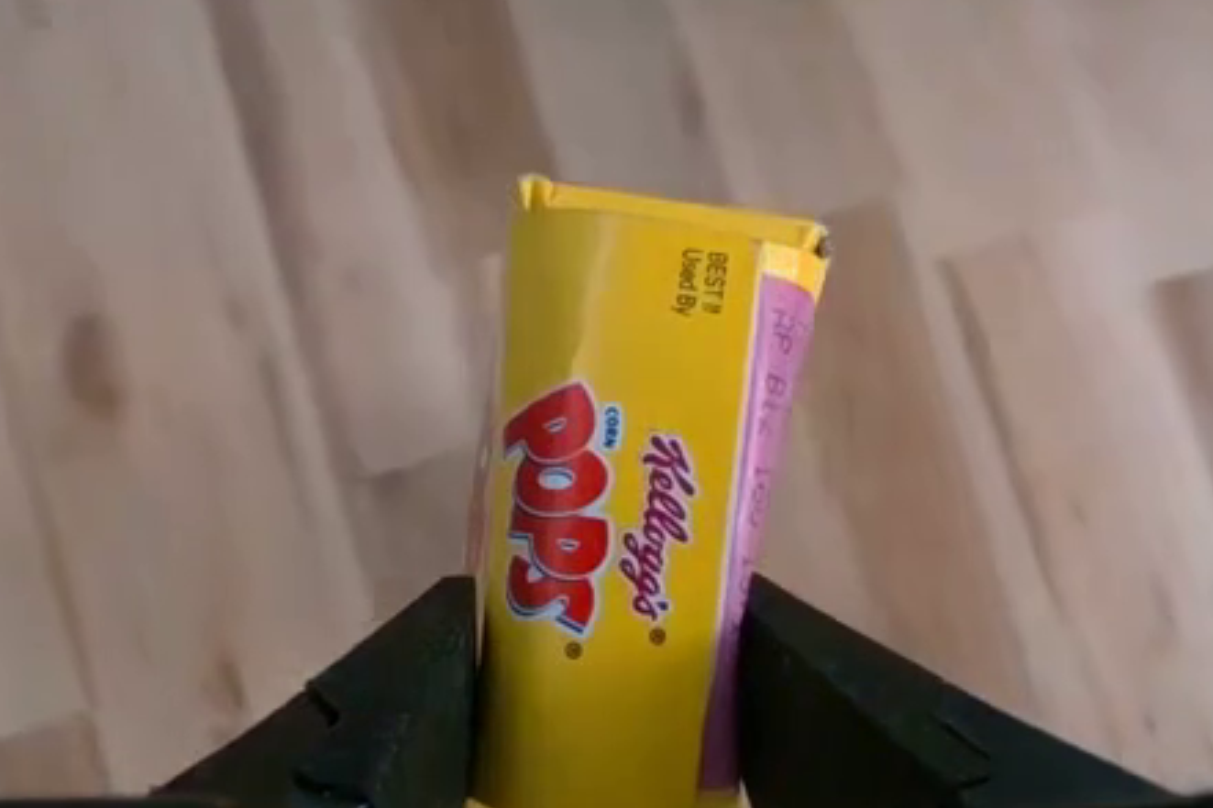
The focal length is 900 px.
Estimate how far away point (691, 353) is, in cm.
9.4
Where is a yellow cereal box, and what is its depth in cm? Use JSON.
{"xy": [661, 289], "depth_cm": 9.5}
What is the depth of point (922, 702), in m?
0.071
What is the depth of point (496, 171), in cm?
25.7
